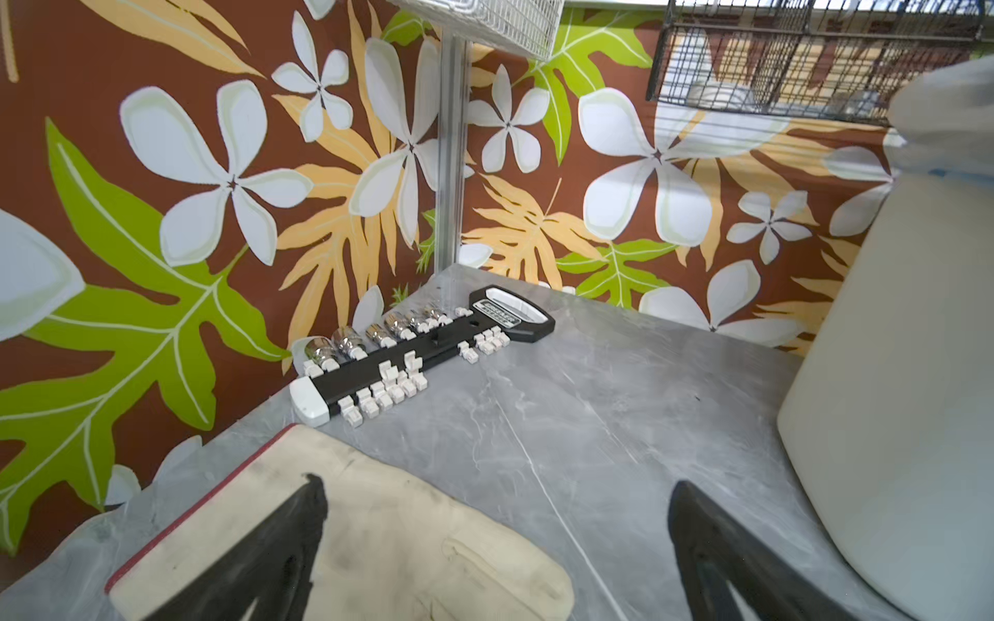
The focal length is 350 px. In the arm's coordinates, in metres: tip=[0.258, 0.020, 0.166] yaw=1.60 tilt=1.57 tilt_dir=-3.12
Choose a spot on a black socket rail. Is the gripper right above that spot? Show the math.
Black socket rail: at (409, 354)
Spot straight below the gripper: below the picture
Gap right in the picture ~ -0.071 m
Gap up in the picture ~ 0.237 m
Picture right, in the arm's axes = (cos(yaw), sin(yaw)) = (cos(1.60), sin(1.60)) = (-0.029, 1.000)
Picture up, in the arm's axes = (-sin(yaw), cos(yaw)) = (-1.000, -0.029)
Move = gap right * picture right + gap up * picture up = -0.071 * (-0.029, 1.000) + 0.237 * (-1.000, -0.029) = (-0.235, -0.078) m
Goal = tip + move = (0.258, 0.020) + (-0.235, -0.078) = (0.023, -0.058) m
Distance to move = sqrt((-0.235)**2 + (-0.078)**2) = 0.248 m
Lined up (within 0.02 m)? 0.248 >= 0.02, so no
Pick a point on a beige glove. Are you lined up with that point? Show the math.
Beige glove: at (376, 538)
Spot straight below the gripper: below the picture
Gap right in the picture ~ -0.057 m
Gap up in the picture ~ 0.072 m
Picture right, in the arm's axes = (cos(yaw), sin(yaw)) = (cos(1.60), sin(1.60)) = (-0.029, 1.000)
Picture up, in the arm's axes = (-sin(yaw), cos(yaw)) = (-1.000, -0.029)
Move = gap right * picture right + gap up * picture up = -0.057 * (-0.029, 1.000) + 0.072 * (-1.000, -0.029) = (-0.070, -0.059) m
Goal = tip + move = (0.258, 0.020) + (-0.070, -0.059) = (0.188, -0.039) m
Distance to move = sqrt((-0.070)**2 + (-0.059)**2) = 0.092 m
Lined up (within 0.02 m)? 0.092 >= 0.02, so no
